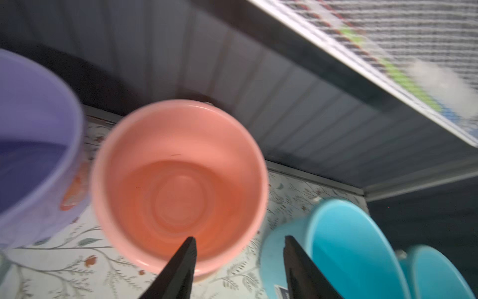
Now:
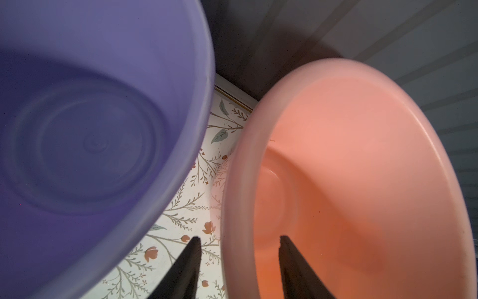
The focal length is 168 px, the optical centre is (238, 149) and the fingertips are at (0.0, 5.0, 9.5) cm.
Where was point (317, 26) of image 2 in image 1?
[175, 80]
